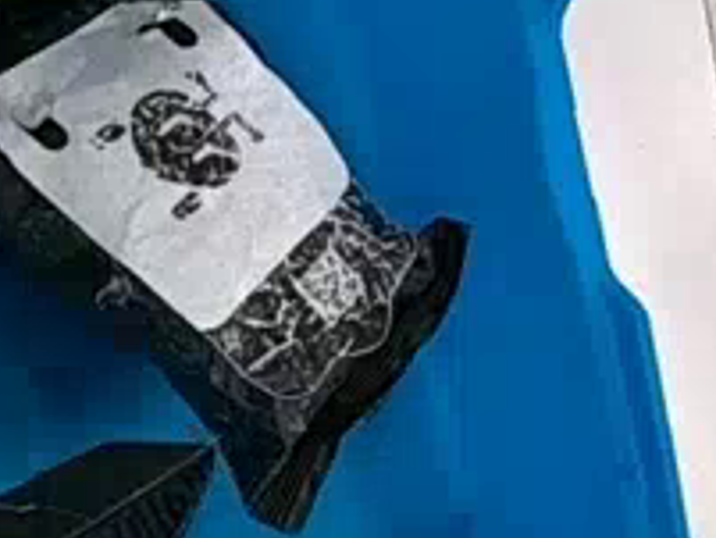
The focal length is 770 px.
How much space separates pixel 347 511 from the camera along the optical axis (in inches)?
9.85

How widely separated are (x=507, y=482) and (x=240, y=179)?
137mm

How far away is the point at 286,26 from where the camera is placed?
0.22 m

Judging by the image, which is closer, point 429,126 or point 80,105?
point 80,105

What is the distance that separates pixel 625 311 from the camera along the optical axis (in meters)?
0.20

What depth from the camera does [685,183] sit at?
1.091ft

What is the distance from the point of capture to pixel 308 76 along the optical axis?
22.5 centimetres

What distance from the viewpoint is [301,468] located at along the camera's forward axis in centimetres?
18.3

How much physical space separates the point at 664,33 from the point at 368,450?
0.718 feet

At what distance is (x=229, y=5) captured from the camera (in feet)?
0.71

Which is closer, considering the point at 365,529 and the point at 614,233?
the point at 365,529

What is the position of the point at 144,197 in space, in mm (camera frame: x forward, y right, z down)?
(166, -42, -15)

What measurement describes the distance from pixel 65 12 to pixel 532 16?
0.341 feet

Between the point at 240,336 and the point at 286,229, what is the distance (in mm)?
26

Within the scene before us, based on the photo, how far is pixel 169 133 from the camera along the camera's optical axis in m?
0.17

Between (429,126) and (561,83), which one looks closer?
(561,83)

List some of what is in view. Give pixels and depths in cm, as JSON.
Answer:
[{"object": "packet", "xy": [172, 179], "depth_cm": 16.8}]

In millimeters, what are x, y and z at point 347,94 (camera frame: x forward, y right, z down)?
(228, -3, -51)
